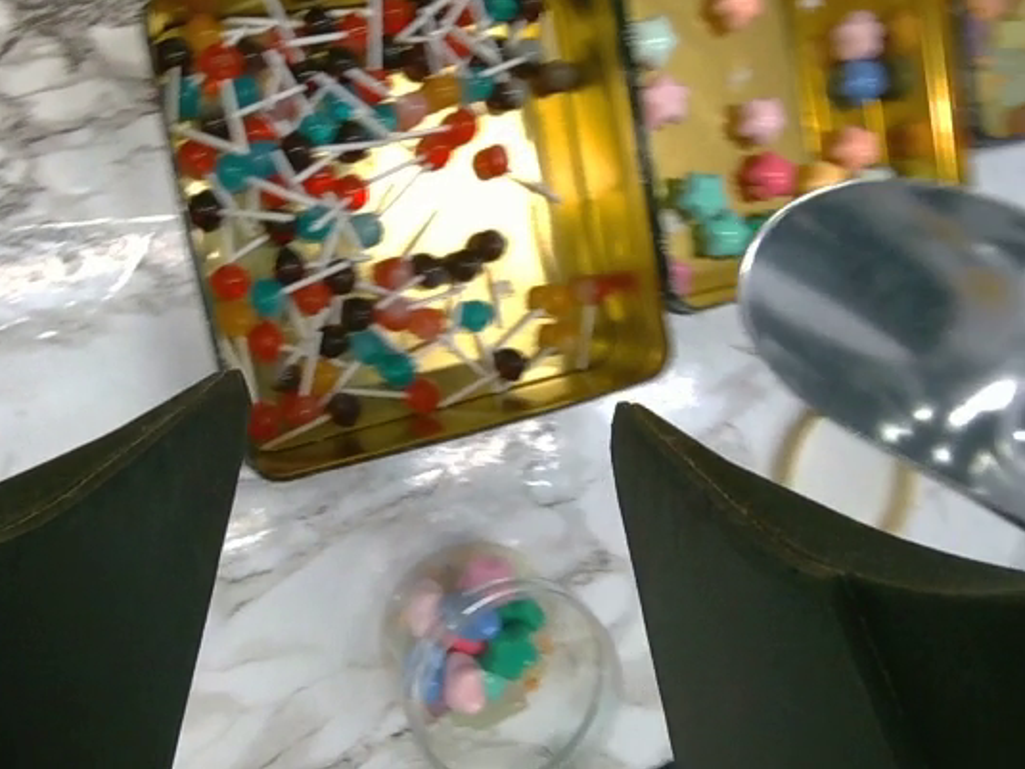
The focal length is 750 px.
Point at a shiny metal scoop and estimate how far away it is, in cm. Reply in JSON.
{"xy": [899, 298], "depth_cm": 14.6}
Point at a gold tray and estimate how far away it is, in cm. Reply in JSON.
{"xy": [571, 142], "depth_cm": 33.1}
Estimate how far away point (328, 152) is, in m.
0.288
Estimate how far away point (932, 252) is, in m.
0.146
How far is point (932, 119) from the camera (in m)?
0.358
